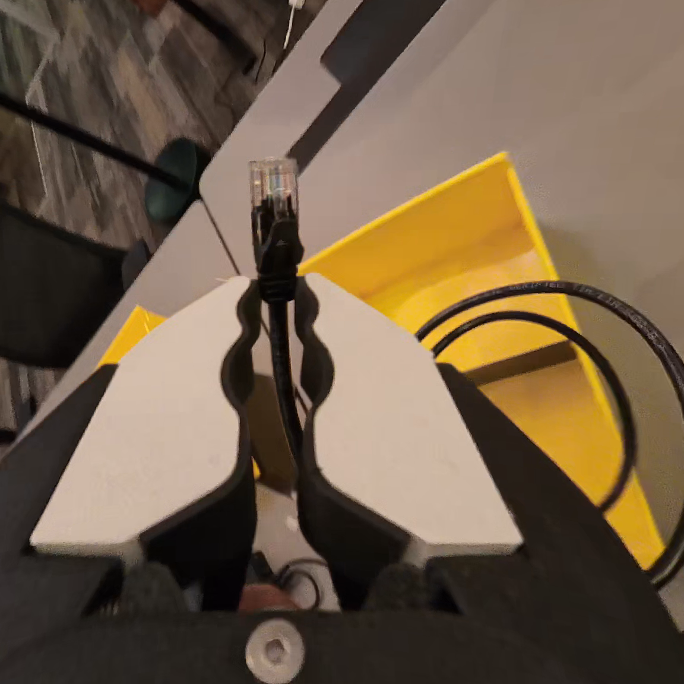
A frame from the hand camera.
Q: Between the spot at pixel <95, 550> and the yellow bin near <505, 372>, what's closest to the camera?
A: the spot at pixel <95, 550>
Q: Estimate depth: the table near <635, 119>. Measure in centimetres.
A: 42.3 cm
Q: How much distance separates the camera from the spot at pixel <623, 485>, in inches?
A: 13.3 in
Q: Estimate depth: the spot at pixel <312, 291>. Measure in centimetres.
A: 11.7 cm
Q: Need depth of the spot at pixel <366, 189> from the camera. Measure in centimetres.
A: 57.0 cm
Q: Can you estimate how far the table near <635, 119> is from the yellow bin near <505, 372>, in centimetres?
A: 23.3 cm
